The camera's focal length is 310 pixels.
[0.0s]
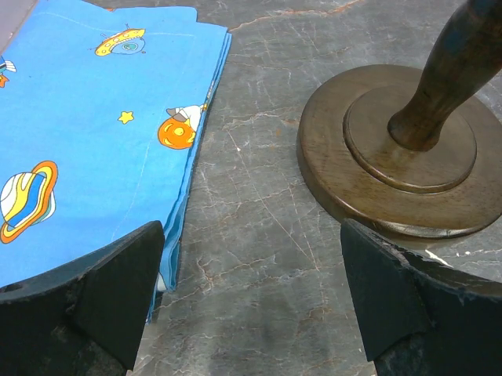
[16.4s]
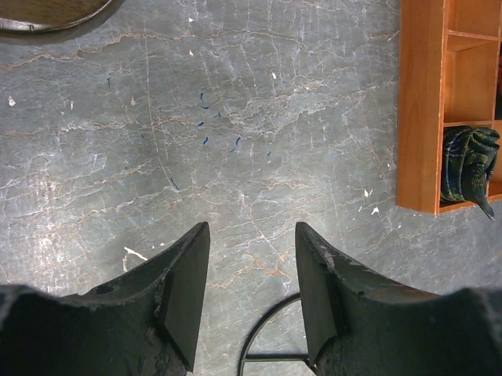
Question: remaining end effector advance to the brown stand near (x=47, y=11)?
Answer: 113 mm

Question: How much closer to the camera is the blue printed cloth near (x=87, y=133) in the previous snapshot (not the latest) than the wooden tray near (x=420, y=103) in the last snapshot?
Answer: 79 mm

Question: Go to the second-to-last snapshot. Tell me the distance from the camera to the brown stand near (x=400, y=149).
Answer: 206 mm

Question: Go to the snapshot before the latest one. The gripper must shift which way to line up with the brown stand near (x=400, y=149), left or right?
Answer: right

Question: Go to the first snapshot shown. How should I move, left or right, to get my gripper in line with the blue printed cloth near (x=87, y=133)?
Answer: left

